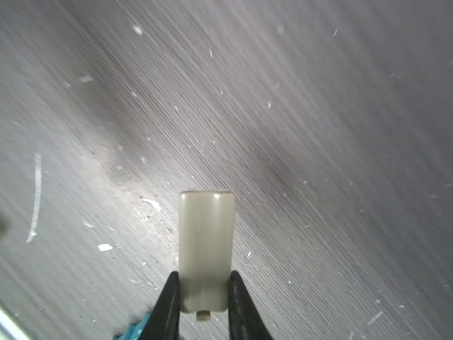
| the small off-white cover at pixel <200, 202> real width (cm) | 2 |
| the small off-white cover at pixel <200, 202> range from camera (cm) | 7 |
